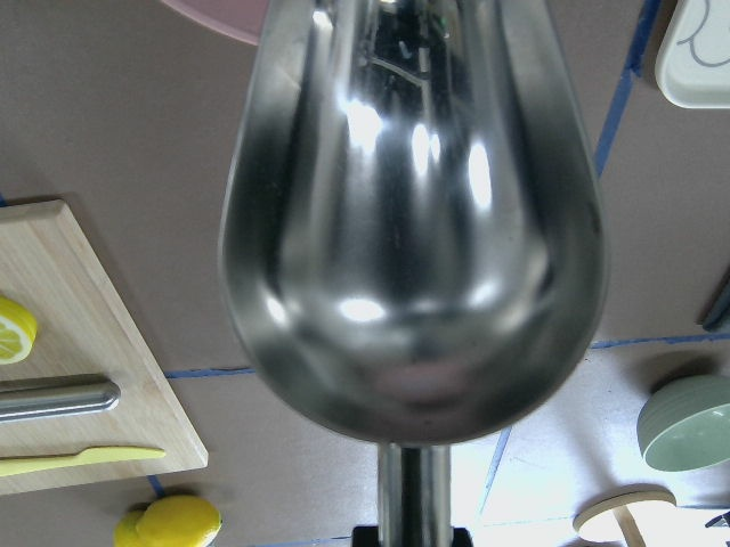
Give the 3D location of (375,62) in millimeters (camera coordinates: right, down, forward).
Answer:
(2, -35, 89)

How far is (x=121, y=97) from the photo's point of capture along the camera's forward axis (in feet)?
0.98

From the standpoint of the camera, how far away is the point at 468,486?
0.68 m

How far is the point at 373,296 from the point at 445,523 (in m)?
0.06

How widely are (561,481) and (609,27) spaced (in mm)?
586

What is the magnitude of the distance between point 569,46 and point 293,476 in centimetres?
52.3

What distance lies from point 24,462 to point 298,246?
0.55 m

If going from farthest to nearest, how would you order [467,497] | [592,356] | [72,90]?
[467,497], [592,356], [72,90]

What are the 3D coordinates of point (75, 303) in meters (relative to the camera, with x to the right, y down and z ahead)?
(-0.208, 0.023, 0.378)

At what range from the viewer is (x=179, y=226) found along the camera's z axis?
1.186 feet

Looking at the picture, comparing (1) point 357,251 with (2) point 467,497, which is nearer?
(1) point 357,251

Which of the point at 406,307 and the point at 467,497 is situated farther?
the point at 467,497

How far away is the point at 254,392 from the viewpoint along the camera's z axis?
0.50 meters

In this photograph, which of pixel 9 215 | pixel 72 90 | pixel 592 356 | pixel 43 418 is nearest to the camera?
pixel 72 90

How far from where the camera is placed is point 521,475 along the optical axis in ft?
2.20

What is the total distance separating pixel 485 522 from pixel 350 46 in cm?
80.2

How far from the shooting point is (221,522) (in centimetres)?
67.5

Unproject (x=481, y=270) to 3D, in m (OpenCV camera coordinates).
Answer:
(0.020, 0.000, 0.090)

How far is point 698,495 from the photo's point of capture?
772 mm

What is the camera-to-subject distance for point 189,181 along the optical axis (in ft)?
1.11

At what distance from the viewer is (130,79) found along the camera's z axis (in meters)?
0.29

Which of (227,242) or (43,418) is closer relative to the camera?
(227,242)

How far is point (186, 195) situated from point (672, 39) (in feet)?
0.99
